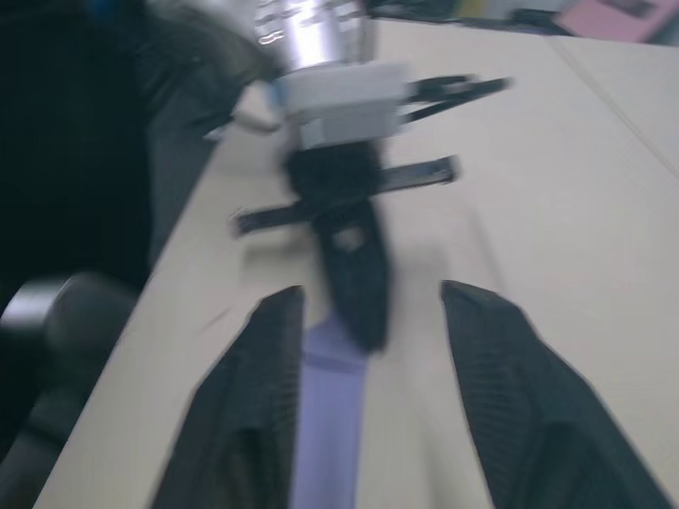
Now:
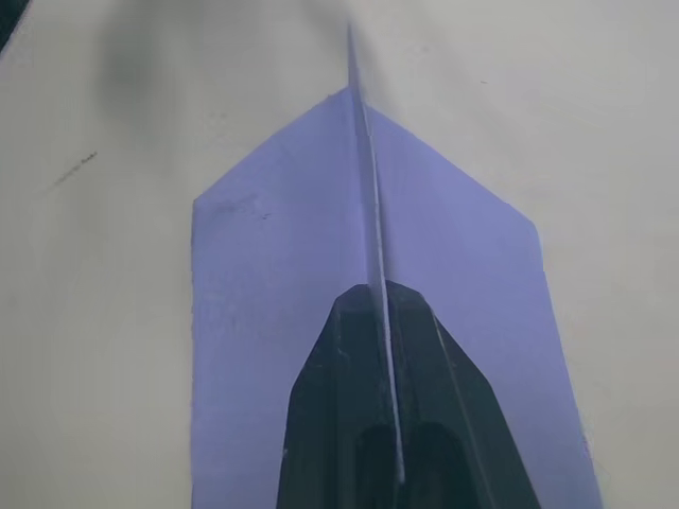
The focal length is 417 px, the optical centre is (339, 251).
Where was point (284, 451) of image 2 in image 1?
on the gripper
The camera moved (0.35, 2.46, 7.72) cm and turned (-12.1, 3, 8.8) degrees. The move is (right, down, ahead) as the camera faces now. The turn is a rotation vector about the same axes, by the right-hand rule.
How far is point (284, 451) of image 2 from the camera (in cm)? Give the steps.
In image 1: it moves with the camera, so can't triangulate
Depth: about 6.1 cm
